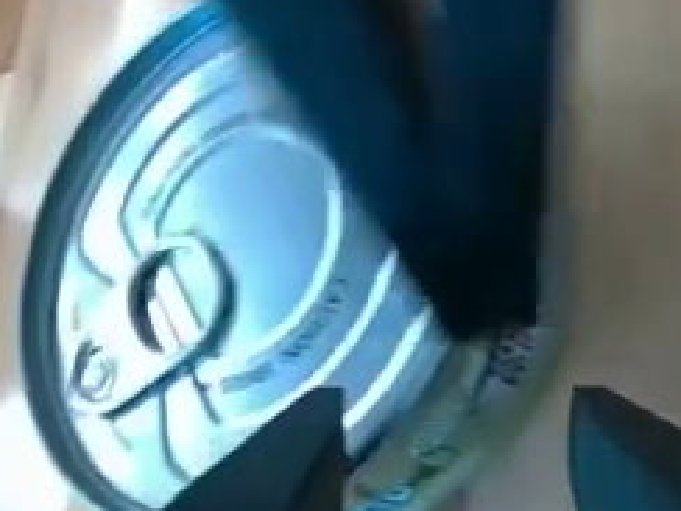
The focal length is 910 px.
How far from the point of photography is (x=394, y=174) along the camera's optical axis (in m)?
0.07

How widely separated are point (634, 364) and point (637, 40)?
0.05 m

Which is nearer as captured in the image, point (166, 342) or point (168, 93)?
point (166, 342)

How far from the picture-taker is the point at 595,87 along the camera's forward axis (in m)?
0.14

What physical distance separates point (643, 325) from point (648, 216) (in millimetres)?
16

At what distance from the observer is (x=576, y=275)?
0.424ft

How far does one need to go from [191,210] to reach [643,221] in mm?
71

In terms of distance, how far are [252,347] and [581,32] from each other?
7.0 cm

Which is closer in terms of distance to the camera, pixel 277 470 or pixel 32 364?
pixel 277 470

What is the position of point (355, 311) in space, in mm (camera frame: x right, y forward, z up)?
(2, 127, -8)

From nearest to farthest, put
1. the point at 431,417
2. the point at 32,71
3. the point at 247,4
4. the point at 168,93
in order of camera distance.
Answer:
the point at 247,4
the point at 431,417
the point at 168,93
the point at 32,71

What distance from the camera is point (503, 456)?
12.8 centimetres

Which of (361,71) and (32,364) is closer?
(361,71)

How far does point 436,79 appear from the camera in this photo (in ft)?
0.22

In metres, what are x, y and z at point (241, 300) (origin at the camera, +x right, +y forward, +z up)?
(-0.015, 0.138, -0.007)

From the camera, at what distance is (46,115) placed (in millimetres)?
211

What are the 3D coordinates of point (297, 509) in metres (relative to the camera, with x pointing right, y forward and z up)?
(-0.003, 0.074, -0.021)

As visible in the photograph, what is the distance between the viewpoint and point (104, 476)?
0.14m

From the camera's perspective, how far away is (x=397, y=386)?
121 millimetres

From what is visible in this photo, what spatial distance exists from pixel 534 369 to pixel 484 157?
0.06m

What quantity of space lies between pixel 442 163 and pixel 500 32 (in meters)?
0.01

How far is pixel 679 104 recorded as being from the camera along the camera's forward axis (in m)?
0.13

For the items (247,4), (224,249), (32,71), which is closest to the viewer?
(247,4)
